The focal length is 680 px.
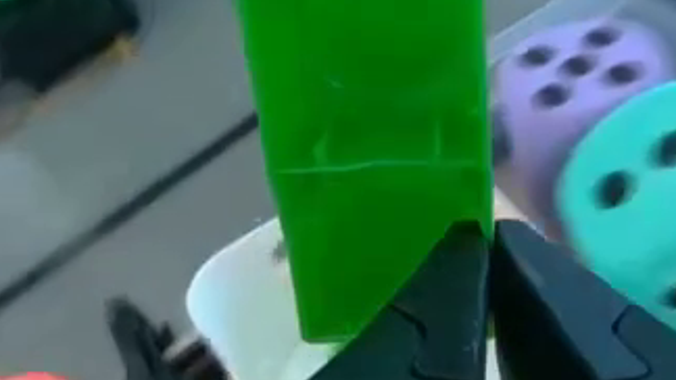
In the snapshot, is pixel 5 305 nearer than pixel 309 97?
No

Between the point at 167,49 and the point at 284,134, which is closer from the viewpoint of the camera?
the point at 284,134

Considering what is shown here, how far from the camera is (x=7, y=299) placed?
1914 mm

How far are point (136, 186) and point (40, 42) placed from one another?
896 millimetres

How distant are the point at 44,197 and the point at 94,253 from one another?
382 millimetres

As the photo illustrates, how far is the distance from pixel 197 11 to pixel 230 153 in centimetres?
93.0

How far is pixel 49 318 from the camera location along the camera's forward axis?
1811mm

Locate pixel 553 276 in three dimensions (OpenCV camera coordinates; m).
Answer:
(0.026, 0.011, 0.081)

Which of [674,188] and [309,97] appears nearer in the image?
[309,97]

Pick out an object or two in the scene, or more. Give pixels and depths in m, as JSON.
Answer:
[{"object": "green brick", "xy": [366, 111], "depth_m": 0.100}]

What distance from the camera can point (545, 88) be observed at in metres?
0.308

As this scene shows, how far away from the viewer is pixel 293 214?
108mm

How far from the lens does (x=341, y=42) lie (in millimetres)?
97

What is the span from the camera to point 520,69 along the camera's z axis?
32.4 centimetres

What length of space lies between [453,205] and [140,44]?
269.2 centimetres

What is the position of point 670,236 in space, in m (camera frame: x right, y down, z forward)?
(0.118, 0.017, 0.228)

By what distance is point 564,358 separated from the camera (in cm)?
6.6

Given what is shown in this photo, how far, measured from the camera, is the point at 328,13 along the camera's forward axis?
0.095 meters
